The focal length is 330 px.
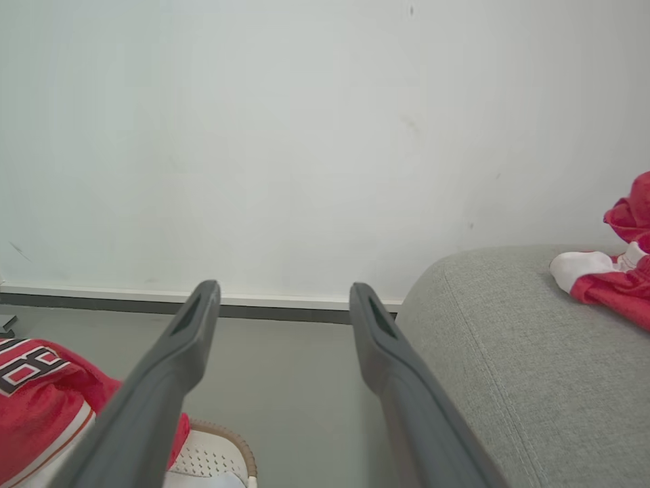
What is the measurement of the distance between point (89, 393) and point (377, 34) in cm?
57.5

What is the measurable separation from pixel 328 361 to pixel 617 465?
0.532 metres

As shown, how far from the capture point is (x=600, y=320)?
0.275 meters

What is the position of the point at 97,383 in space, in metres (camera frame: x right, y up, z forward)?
(-0.188, -0.115, 0.245)

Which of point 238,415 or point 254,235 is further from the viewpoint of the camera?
point 254,235

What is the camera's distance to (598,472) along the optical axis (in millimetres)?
186

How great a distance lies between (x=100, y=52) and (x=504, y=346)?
70.9 centimetres

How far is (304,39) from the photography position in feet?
1.707

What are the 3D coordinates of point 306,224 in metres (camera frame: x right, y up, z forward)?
(-0.039, 0.040, 0.664)

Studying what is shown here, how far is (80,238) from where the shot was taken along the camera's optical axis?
705mm

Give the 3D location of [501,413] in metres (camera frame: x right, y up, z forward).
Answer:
(0.126, -0.121, 0.238)

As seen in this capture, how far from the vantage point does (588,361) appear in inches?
9.64

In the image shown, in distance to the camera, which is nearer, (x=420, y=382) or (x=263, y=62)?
(x=420, y=382)

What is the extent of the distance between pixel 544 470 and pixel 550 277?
18.9cm

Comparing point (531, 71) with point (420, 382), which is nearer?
point (420, 382)

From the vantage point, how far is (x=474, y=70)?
0.533 m

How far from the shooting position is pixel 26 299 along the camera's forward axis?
78.5 cm

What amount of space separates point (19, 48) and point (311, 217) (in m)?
0.599

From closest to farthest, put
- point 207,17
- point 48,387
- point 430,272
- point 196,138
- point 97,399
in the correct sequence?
point 48,387, point 97,399, point 430,272, point 207,17, point 196,138

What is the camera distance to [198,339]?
3.20 inches

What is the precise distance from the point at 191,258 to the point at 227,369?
0.842 ft

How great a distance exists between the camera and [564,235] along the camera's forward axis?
0.653m

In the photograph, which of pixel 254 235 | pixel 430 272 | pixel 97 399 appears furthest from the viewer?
pixel 254 235
